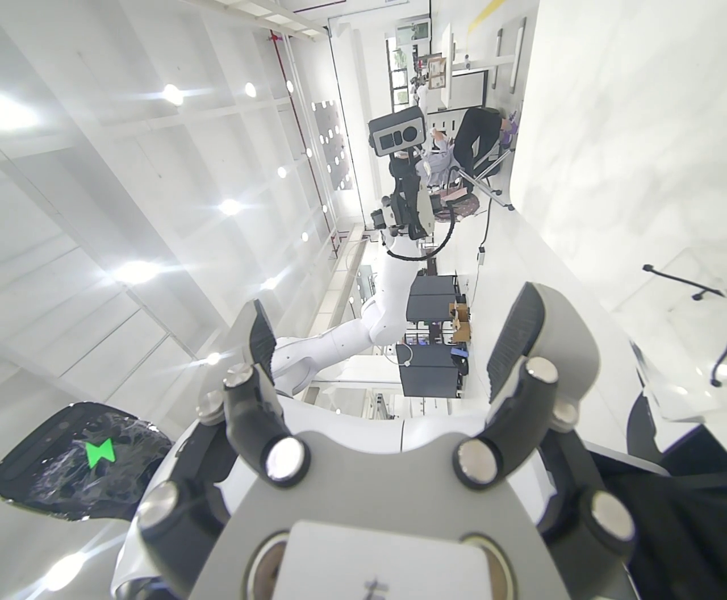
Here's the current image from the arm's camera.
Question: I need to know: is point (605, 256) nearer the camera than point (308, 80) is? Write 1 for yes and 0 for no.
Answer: 1

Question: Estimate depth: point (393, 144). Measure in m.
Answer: about 0.3 metres

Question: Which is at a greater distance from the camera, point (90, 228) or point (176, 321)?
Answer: point (176, 321)

